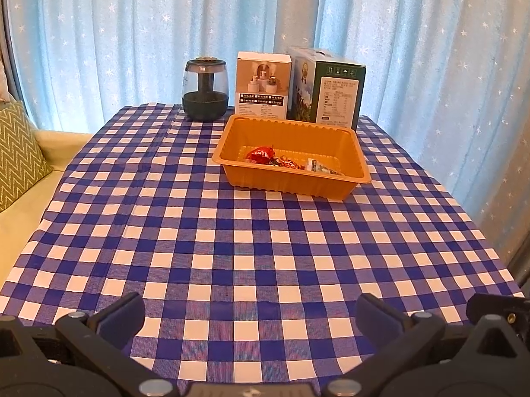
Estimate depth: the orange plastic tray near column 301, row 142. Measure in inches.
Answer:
26.8
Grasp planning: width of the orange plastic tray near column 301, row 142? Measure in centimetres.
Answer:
26.9
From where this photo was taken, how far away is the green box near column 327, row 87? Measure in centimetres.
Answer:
67.0
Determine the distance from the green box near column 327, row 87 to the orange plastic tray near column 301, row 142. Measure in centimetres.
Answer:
14.5
